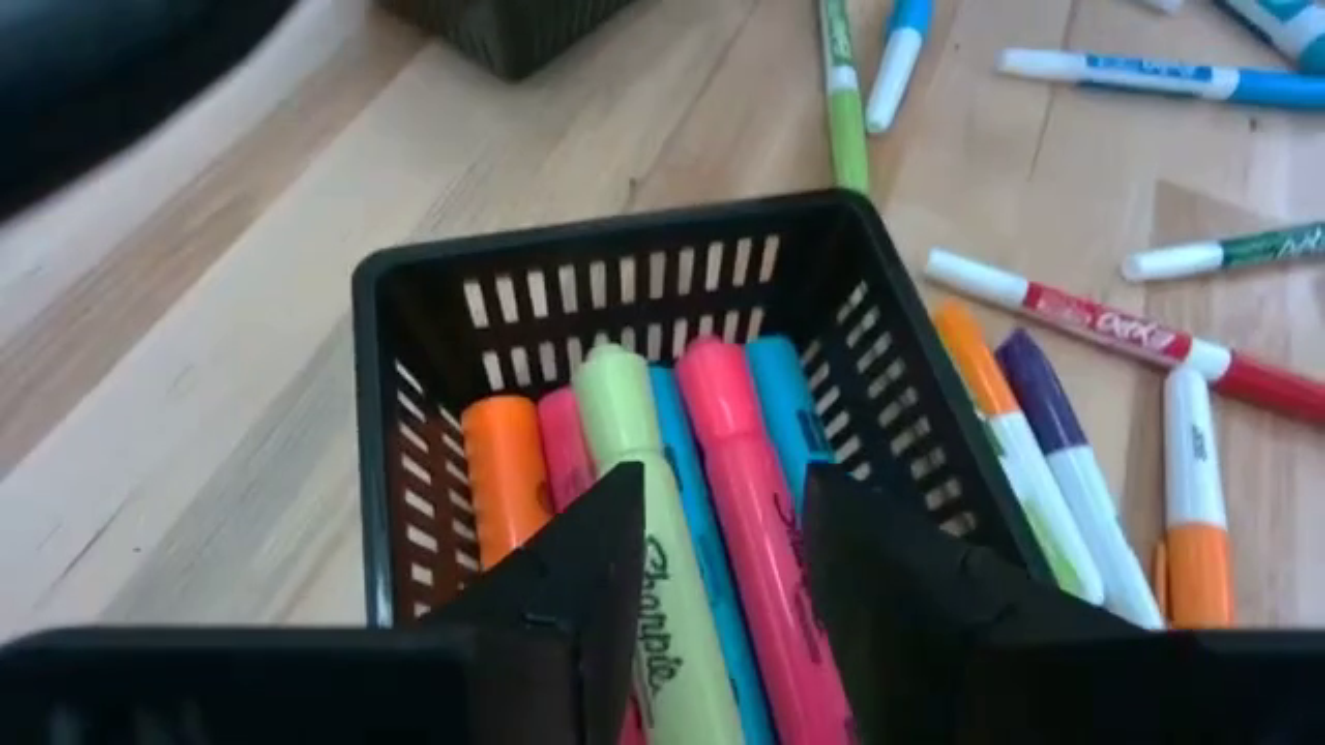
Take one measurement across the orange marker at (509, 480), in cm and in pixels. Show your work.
Actual size ≈ 1.7 cm
Edge pixels: (470, 486), (546, 475)
Apparent size = √((546 - 470)² + (486 - 475)²) = 77 px
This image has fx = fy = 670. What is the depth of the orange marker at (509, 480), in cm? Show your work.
Distance from the camera = focal length × actual size / apparent size = 670 × 1.7 / 77 = 14.8 cm
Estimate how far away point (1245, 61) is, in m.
0.276
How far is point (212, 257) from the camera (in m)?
0.194
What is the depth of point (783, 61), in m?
0.254
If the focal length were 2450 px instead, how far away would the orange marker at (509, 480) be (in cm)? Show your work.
Distance from the camera = focal length × actual size / apparent size = 2450 × 1.7 / 77 = 54.1 cm
